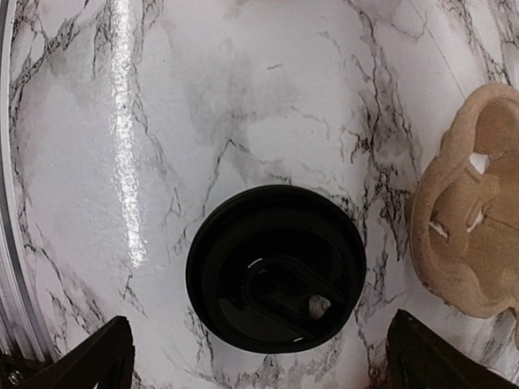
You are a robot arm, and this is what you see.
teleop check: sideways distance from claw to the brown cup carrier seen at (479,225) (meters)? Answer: Right: 0.133 meters.
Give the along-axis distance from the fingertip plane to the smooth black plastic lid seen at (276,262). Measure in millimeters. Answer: 37 millimeters.
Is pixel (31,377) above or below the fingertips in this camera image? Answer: Below.
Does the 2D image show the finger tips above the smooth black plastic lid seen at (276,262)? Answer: No.
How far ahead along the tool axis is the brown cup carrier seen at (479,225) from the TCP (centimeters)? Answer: 6.2 centimeters.
